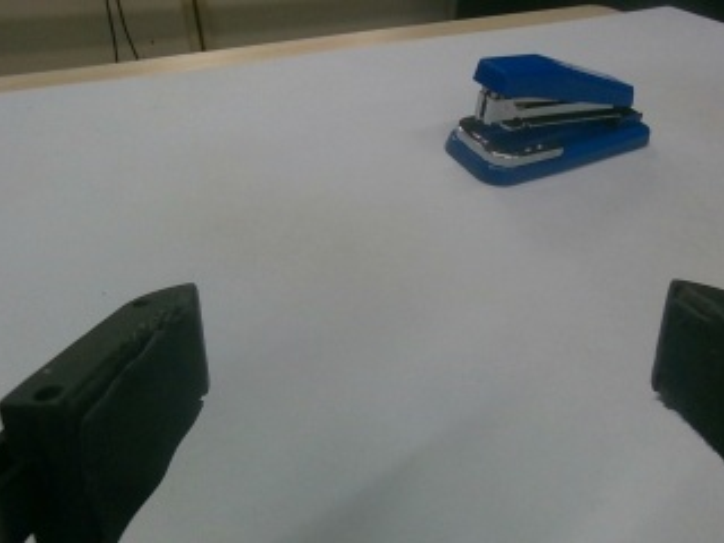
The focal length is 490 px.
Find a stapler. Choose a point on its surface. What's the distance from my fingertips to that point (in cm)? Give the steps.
Where the fingertips would meet: pixel (422, 304), depth ≈ 11.4 cm
Stapler: pixel (555, 118), depth ≈ 28.8 cm
Forward = object depth - fingertip depth = 28.8 - 11.4 = 17.4 cm
Right of the fingertips ≈ 9.3 cm
Down from the fingertips ≈ -9.8 cm
Straight-line distance = √(forward² + right² + down²) = √(17.4² + 9.3² + (-9.8)²) = 22.0 cm
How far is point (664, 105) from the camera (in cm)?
37.4
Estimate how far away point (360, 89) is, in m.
0.36
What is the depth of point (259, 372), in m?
0.18
